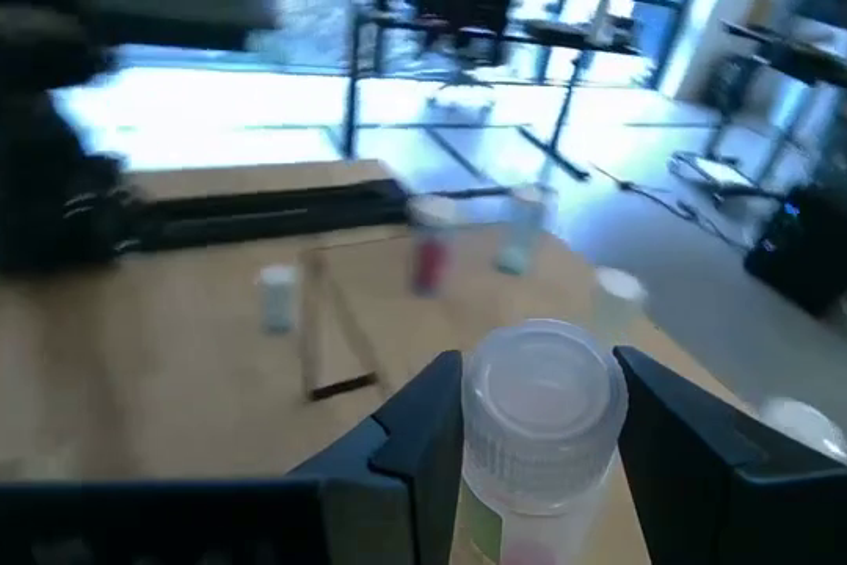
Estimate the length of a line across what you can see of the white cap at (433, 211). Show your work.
True size ≈ 2.9 cm
Edge pixels: (408, 211), (457, 211)
Apparent size = 457 − 408 = 49 px
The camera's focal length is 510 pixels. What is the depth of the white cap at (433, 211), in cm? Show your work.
Distance from the camera = focal length × true size / apparent size = 510 × 2.9 / 49 = 30.2 cm
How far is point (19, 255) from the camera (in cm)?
44.3
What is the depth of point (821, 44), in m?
2.67
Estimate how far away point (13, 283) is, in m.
0.44
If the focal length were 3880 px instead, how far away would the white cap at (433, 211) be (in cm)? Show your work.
Distance from the camera = focal length × true size / apparent size = 3880 × 2.9 / 49 = 229.6 cm
